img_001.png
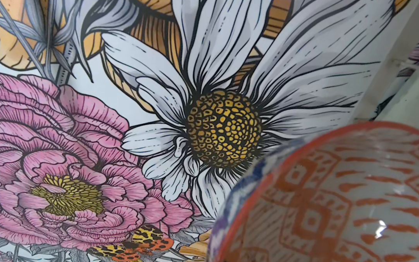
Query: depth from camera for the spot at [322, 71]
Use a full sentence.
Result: The depth of the spot at [322, 71] is 22.2 cm.
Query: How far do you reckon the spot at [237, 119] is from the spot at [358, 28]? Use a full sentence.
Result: Between the spot at [237, 119] and the spot at [358, 28], the distance is 12.1 cm.
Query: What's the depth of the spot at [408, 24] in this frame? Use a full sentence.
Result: Relative to the camera, the spot at [408, 24] sits at a depth of 19.7 cm.
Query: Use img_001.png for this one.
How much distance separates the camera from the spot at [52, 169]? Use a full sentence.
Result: The range from the camera to the spot at [52, 169] is 30.3 cm.
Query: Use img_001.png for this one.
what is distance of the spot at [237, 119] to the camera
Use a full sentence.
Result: Seen from the camera, the spot at [237, 119] lies at a depth of 25.5 cm.
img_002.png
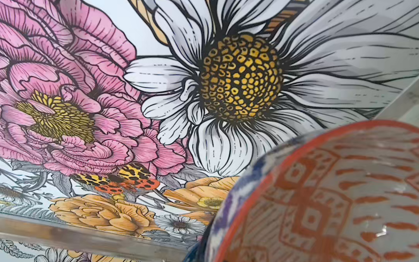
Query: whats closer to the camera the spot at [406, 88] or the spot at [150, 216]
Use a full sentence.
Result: Checking the spot at [406, 88] against the spot at [150, 216], the one with less depth is the spot at [406, 88].
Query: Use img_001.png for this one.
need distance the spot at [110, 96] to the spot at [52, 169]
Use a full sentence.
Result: The actual distance between the spot at [110, 96] and the spot at [52, 169] is close to 13.6 cm.
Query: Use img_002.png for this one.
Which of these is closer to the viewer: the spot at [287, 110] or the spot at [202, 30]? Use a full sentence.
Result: Of the spot at [287, 110] and the spot at [202, 30], the one in front from the camera's view is the spot at [202, 30].
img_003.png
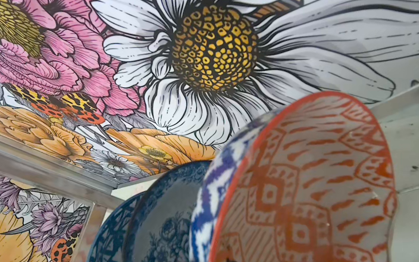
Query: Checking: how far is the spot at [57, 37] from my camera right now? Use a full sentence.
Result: From the viewpoint of this photo, the spot at [57, 37] is 26.7 cm away.
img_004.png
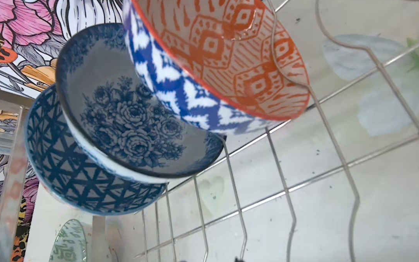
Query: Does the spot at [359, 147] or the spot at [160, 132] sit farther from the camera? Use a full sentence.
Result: In this photo, of the spot at [359, 147] and the spot at [160, 132], the more distant one is the spot at [160, 132].
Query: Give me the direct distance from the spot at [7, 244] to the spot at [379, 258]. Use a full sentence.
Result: The real-world distance between the spot at [7, 244] and the spot at [379, 258] is approximately 24.5 cm.
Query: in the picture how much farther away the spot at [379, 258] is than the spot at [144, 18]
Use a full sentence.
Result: Depth-wise, the spot at [379, 258] exceeds the spot at [144, 18] by 5.4 cm.
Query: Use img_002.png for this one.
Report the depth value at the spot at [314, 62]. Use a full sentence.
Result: The camera sees the spot at [314, 62] at a depth of 21.4 cm.
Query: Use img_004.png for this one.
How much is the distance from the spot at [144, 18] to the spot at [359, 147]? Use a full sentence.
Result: The segment joining the spot at [144, 18] and the spot at [359, 147] has a length of 15.4 cm.
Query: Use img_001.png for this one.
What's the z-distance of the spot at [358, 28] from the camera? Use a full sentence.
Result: In camera coordinates, the spot at [358, 28] has a depth of 19.8 cm.
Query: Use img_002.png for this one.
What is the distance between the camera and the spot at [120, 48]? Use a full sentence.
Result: The image puts the spot at [120, 48] at a depth of 22.2 cm.
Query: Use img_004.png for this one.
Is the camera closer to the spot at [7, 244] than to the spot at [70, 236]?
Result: yes
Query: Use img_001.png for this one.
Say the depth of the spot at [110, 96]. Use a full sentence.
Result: The range from the camera to the spot at [110, 96] is 23.4 cm.
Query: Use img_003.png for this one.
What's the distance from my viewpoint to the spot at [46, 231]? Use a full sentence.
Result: The spot at [46, 231] sits 66.8 cm from the camera.
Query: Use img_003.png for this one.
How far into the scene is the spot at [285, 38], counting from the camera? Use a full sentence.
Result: The estimated depth of the spot at [285, 38] from the camera is 20.0 cm.
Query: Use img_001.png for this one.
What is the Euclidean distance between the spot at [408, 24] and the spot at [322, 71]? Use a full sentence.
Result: The real-world distance between the spot at [408, 24] and the spot at [322, 71] is approximately 6.7 cm.
